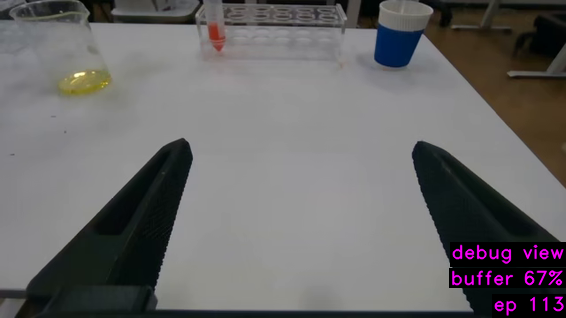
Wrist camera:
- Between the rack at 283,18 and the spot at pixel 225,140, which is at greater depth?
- the rack at 283,18
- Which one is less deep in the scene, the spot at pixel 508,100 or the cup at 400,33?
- the cup at 400,33
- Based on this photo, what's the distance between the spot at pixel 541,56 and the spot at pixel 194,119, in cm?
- 298.5 centimetres
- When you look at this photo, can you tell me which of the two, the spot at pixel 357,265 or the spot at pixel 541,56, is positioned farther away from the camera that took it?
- the spot at pixel 541,56
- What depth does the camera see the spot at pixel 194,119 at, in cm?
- 37.9 centimetres
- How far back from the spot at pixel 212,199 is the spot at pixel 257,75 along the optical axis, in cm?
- 18.1 centimetres
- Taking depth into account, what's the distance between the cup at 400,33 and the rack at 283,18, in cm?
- 18.9 centimetres
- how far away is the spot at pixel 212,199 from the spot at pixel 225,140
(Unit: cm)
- 9.1 centimetres
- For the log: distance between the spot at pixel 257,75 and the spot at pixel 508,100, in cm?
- 199.5 centimetres
